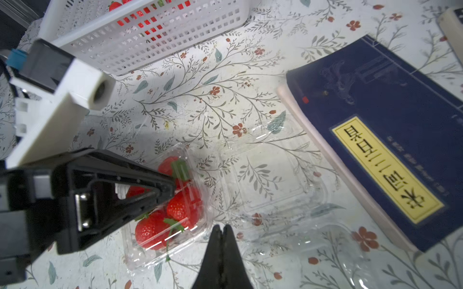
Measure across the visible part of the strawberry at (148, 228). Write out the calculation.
Real span ≈ 3.7 cm
Opposite edges: (136, 226), (169, 232)
Span in the image = √((169 - 136)² + (232 - 226)²) = 34 px
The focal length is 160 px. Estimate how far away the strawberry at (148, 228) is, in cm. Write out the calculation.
Distance = focal length × real span / span in the image = 160 × 3.7 / 34 = 17.4 cm
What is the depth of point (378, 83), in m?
0.178
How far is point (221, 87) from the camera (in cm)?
25.3
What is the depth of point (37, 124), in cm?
11.2
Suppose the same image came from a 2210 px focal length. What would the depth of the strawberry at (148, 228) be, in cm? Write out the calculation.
Distance = focal length × real span / span in the image = 2210 × 3.7 / 34 = 240.5 cm
